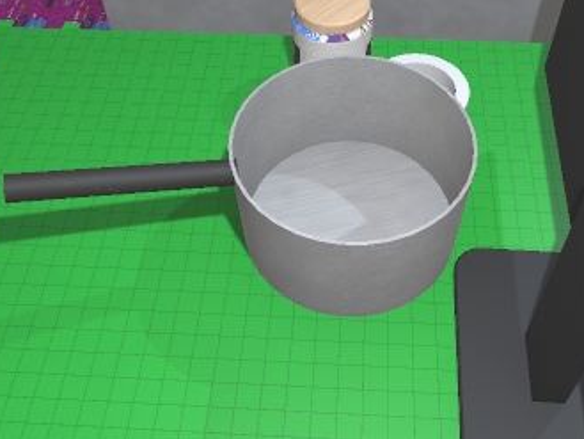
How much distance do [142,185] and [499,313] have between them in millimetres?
307

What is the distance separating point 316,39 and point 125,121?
8.69 inches

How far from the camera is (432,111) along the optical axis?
0.666 m

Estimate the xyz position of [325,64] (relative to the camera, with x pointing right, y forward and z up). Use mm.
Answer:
(30, 668, 138)

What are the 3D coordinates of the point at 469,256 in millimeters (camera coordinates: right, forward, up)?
(155, 664, -32)

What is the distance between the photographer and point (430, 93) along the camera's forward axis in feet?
2.147

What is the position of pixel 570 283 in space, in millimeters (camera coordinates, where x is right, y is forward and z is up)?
(181, 492, -41)

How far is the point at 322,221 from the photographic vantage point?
2.293ft

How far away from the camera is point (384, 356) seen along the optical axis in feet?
2.056

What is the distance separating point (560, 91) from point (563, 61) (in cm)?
2.6

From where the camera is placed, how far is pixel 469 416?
0.585 m

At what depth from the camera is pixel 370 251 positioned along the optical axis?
560mm

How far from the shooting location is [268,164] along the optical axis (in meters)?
0.725

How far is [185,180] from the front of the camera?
590 mm

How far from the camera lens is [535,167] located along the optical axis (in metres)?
0.729
